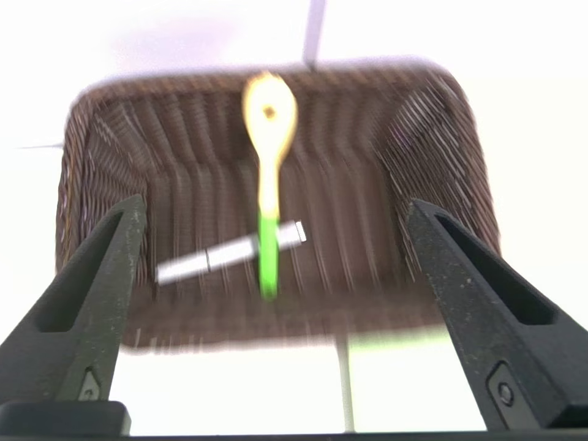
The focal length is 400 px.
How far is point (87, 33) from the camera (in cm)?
27.9
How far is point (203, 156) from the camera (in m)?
0.38
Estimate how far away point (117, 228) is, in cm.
10.5
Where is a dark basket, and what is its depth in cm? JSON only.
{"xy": [385, 147], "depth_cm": 37.6}
